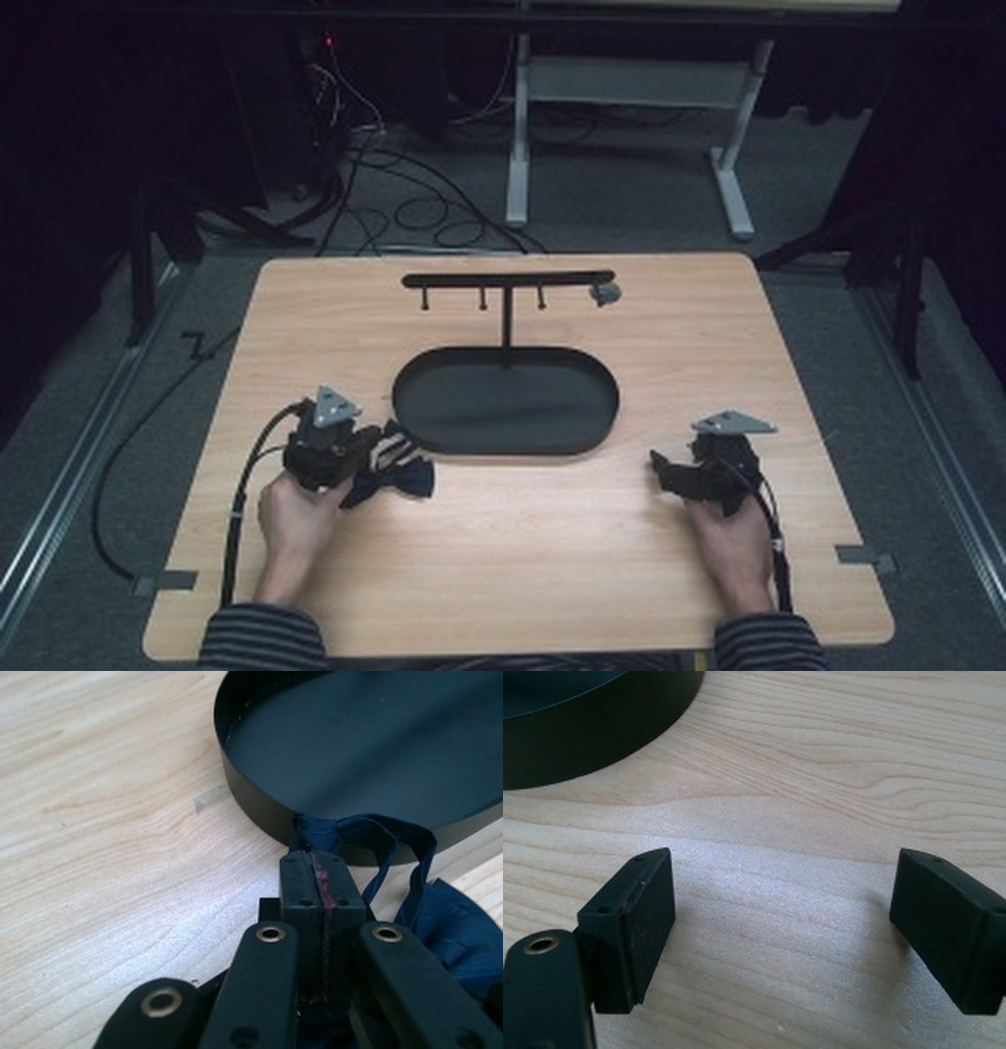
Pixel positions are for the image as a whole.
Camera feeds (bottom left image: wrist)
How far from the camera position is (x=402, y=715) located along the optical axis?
0.200 m

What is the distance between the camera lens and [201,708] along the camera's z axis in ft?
0.720

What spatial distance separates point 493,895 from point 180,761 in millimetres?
173

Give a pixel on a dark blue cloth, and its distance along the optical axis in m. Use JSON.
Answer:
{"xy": [447, 931], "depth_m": 0.115}

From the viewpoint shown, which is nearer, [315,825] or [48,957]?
[315,825]

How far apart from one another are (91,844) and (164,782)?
1.97 inches

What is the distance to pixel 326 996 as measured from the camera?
8.6 cm

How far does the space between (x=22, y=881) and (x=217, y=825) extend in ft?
0.309

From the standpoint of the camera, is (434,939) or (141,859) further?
(141,859)

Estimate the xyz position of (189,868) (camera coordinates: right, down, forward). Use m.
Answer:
(-0.029, 0.004, 0.163)

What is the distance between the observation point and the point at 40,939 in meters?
0.152

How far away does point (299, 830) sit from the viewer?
0.426ft

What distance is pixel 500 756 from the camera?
0.179 m

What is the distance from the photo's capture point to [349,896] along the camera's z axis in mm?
83

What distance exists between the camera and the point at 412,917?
0.396 ft

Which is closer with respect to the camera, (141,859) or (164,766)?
(141,859)

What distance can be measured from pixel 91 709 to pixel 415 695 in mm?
207

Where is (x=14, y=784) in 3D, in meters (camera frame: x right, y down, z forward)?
(-0.130, -0.041, 0.197)
